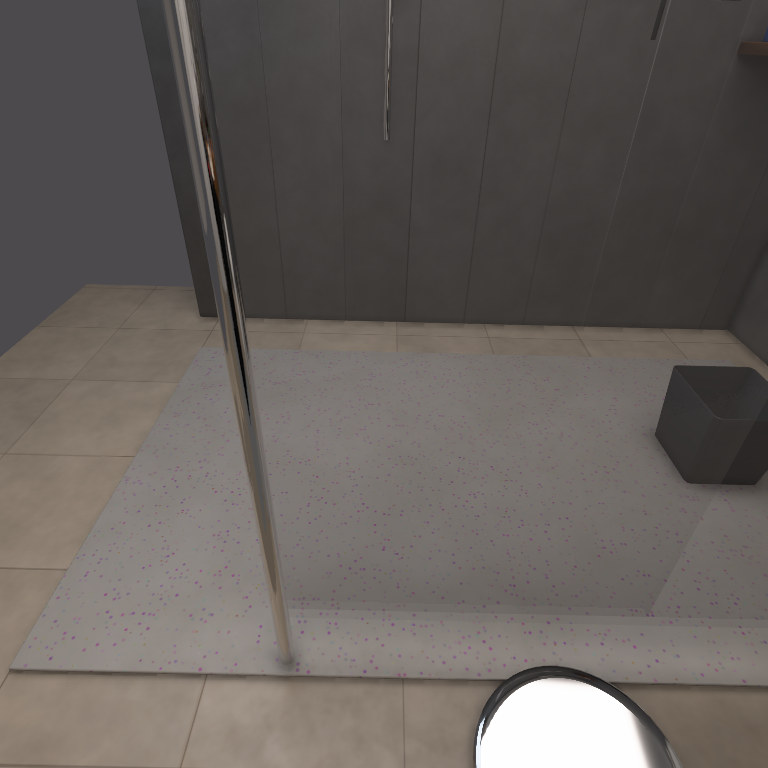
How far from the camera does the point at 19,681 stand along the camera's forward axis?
116.1 cm

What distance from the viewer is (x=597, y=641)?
49.31 inches

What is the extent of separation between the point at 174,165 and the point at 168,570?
5.524ft

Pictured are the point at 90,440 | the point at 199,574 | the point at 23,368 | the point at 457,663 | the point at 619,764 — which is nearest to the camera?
the point at 619,764

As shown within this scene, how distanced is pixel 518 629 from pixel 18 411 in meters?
1.92

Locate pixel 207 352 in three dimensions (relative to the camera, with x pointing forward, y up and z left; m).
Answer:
(2.314, 0.142, 0.793)

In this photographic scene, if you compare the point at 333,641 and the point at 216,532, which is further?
the point at 216,532

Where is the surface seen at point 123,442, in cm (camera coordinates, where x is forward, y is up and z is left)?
(182.7, -20.8, 92.5)

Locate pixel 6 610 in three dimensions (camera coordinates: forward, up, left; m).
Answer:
(1.299, -0.572, 0.953)

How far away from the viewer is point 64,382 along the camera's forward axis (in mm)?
2122

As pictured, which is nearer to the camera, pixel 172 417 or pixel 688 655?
pixel 688 655

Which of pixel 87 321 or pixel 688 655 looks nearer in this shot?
pixel 688 655

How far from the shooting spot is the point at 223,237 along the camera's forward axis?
0.62 m

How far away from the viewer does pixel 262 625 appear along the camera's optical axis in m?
1.27

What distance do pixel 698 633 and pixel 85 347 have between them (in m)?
2.52

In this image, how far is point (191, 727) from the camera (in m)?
1.09

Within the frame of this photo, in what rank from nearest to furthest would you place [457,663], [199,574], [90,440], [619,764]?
[619,764] → [457,663] → [199,574] → [90,440]

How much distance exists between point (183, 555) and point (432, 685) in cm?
74.5

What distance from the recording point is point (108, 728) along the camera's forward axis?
3.567ft

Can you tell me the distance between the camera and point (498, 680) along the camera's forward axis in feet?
3.86

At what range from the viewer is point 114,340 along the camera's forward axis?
2410 mm

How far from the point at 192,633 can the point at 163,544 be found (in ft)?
1.00

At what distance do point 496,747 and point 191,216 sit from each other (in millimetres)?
2255
